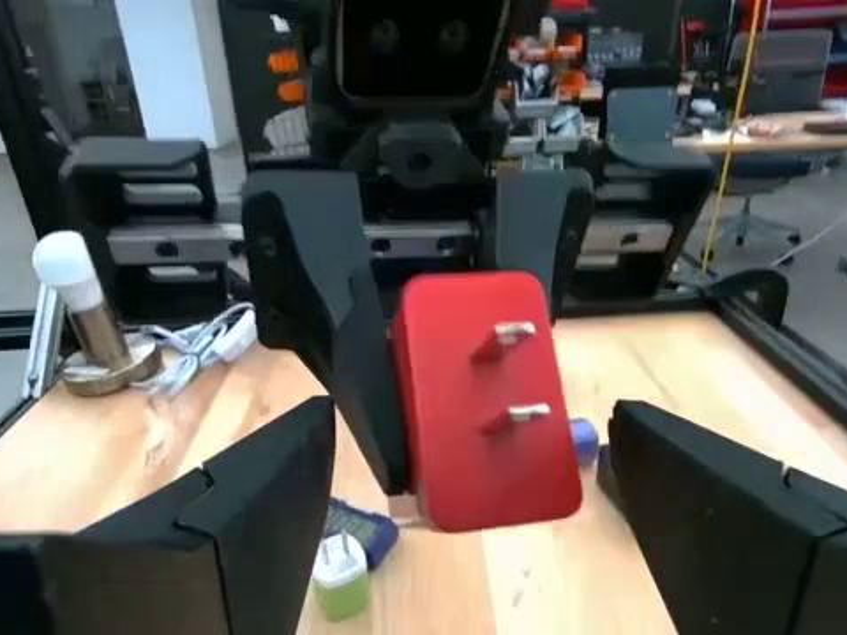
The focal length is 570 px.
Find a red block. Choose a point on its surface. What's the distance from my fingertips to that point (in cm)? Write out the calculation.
Where the fingertips would meet: pixel (469, 417), depth ≈ 10.9 cm
Red block: pixel (494, 473), depth ≈ 9.9 cm
Forward = object depth − fingertip depth = 9.9 − 10.9 = -1.0 cm
Right of the fingertips ≈ 0.3 cm
Down from the fingertips ≈ 0.8 cm
Straight-line distance = √(forward² + right² + down²) = √((-1.0)² + 0.3² + 0.8²) = 1.3 cm
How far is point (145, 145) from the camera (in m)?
0.15
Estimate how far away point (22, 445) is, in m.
0.50
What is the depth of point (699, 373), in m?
0.54
